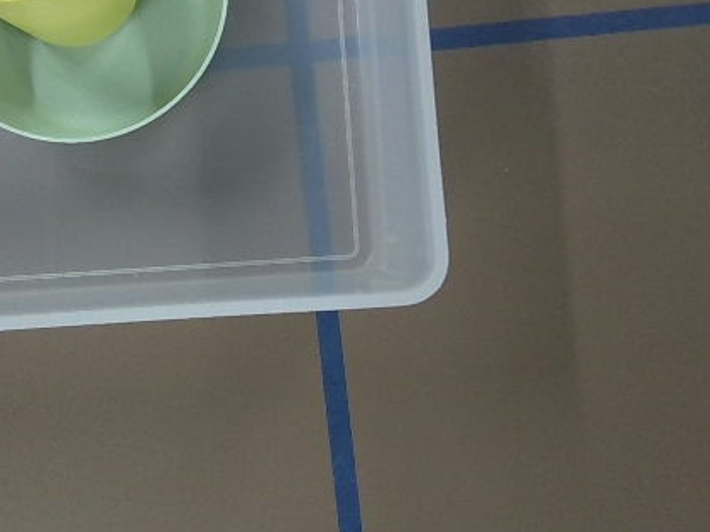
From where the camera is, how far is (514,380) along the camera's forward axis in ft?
1.157

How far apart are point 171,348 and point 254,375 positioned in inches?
1.48

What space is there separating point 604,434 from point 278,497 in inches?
5.67

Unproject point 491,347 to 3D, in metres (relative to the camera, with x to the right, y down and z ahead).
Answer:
(0.059, 0.035, 0.352)

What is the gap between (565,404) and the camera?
0.355 m

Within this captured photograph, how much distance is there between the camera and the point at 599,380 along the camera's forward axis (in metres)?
0.357

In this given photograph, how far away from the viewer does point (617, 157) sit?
1.173ft

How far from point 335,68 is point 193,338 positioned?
13.4cm

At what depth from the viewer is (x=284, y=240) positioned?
13.45 inches

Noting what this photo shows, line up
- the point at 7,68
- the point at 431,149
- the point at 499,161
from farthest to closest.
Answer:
the point at 499,161, the point at 7,68, the point at 431,149

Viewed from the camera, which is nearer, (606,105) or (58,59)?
(58,59)

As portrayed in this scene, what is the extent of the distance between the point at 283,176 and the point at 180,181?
0.045m

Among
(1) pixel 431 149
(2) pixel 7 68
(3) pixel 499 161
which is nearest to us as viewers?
(1) pixel 431 149

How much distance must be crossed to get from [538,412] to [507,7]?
0.587ft

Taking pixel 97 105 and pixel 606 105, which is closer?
pixel 97 105

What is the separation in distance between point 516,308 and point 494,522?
0.093 metres

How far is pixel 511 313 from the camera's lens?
0.353 metres

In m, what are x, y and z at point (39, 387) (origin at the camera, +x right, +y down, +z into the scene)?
(-0.135, 0.053, 0.330)

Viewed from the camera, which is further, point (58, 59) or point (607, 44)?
point (607, 44)

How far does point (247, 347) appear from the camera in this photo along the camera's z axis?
34.0cm

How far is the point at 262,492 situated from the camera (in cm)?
34.1

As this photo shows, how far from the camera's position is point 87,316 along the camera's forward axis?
234mm

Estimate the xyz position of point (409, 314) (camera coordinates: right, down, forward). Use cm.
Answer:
(2.4, 2.1, 34.8)
